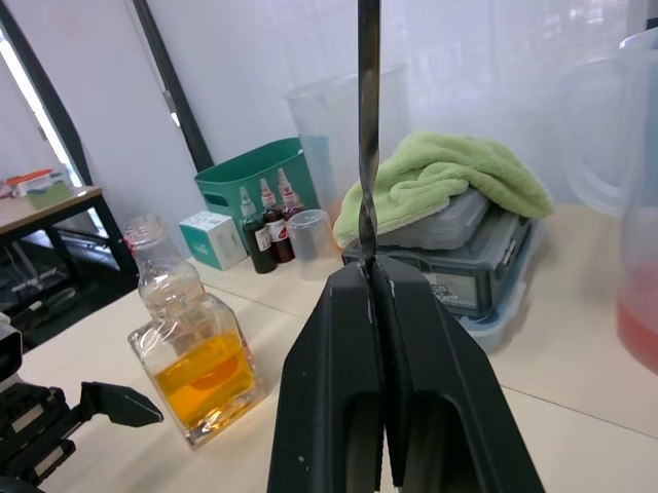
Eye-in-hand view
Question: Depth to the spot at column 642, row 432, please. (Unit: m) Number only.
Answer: 0.30

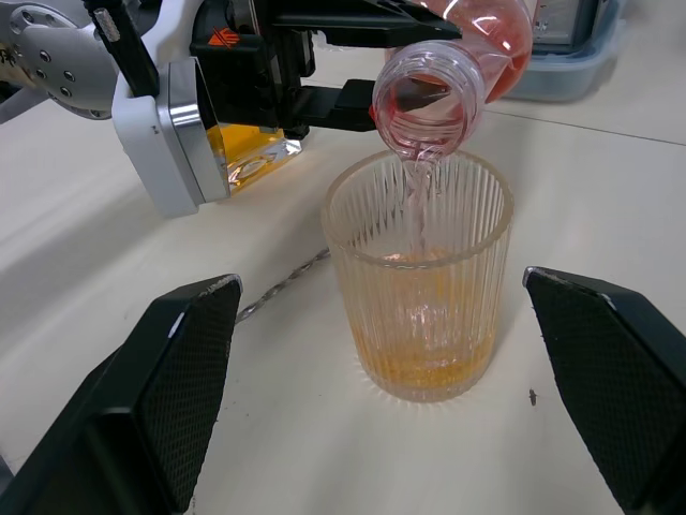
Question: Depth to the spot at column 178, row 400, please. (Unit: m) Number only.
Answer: 0.07

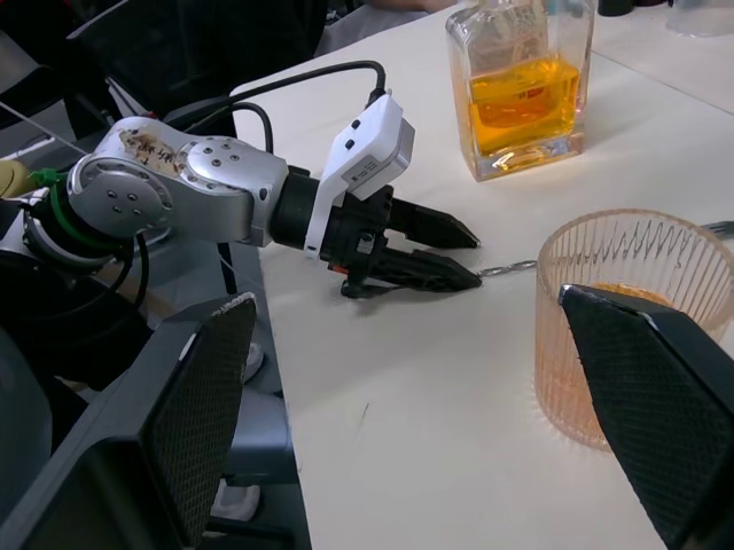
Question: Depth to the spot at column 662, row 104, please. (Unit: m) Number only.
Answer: 0.38

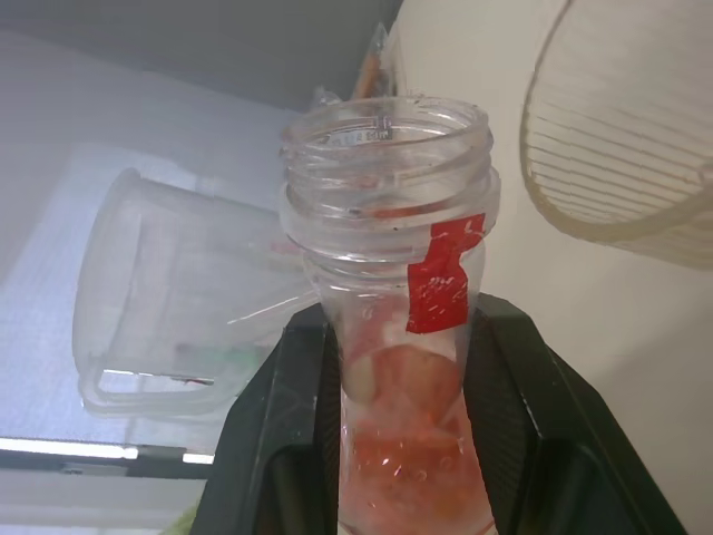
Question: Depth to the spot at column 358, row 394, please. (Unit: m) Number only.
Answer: 0.09

